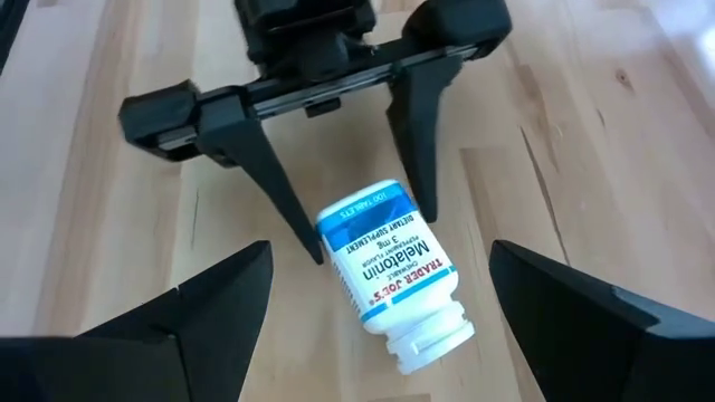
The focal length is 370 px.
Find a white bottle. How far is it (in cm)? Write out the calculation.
Position in the image: (396, 269)
Edge pixels: (353, 194), (441, 356)
Apparent size = √((441 − 353)² + (356 − 194)²) = 184 px
Actual size ≈ 8.4 cm
Distance = focal length × actual size ÷ apparent size = 370 × 8.4 ÷ 184 = 16.9 cm
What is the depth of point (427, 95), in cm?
17.5
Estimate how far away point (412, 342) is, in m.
0.160
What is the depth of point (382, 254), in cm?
16.9
